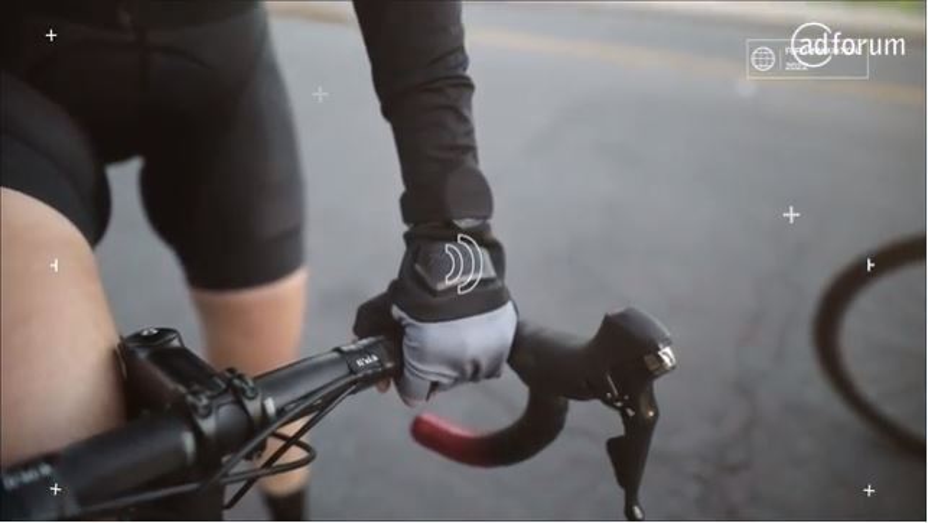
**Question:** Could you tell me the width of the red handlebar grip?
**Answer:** The red handlebar grip is roughly 0.03 m across.

